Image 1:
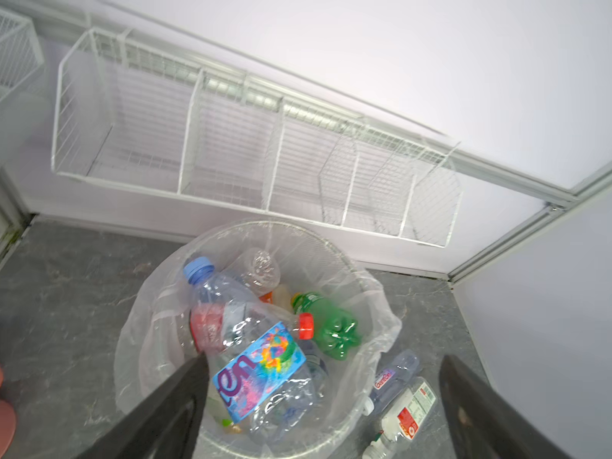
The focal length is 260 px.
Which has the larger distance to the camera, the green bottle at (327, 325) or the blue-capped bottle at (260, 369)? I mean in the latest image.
The green bottle.
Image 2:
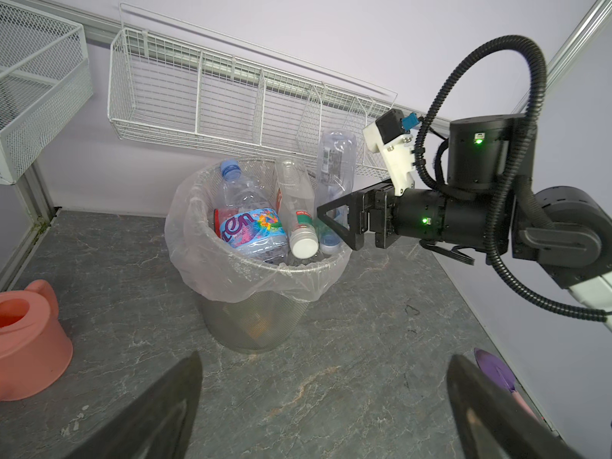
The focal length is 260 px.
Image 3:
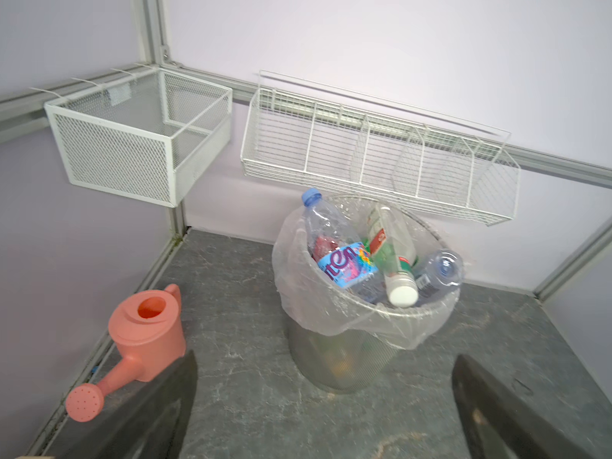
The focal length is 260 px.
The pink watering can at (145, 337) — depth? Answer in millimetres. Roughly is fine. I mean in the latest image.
404 mm.
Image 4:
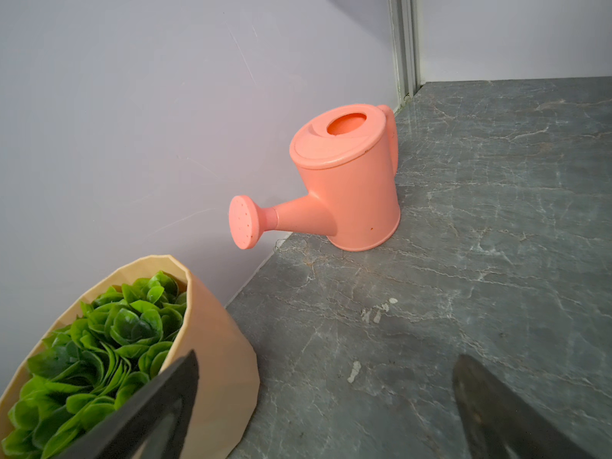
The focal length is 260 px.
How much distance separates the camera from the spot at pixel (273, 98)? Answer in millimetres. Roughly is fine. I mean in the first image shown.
392 mm.
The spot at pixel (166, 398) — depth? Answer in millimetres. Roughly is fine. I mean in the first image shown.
74 mm.
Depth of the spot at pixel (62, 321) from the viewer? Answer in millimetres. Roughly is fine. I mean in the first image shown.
468 mm.
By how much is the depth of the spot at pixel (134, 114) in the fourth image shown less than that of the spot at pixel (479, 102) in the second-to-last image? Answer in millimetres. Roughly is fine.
288 mm.
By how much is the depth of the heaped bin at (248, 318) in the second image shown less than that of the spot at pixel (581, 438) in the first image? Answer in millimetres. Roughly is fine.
141 mm.
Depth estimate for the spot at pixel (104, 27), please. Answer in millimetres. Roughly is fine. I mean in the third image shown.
416 mm.
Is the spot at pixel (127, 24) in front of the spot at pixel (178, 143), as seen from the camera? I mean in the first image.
Yes.
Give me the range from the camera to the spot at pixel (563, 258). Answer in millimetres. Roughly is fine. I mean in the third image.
771 mm.
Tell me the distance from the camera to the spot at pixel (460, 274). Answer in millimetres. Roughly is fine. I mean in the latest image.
236 mm.
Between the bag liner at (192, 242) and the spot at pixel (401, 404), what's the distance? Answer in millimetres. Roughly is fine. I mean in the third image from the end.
518 mm.
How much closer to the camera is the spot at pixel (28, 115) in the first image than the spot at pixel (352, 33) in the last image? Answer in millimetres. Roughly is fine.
79 mm.
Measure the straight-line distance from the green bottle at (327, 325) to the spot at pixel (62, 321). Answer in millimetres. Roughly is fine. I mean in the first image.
466 mm.
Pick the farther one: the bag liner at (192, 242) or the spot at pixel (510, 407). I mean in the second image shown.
The bag liner at (192, 242).
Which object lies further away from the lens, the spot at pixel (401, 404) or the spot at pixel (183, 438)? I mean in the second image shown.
The spot at pixel (401, 404).
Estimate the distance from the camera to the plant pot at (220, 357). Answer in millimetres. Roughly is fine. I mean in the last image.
186 mm.
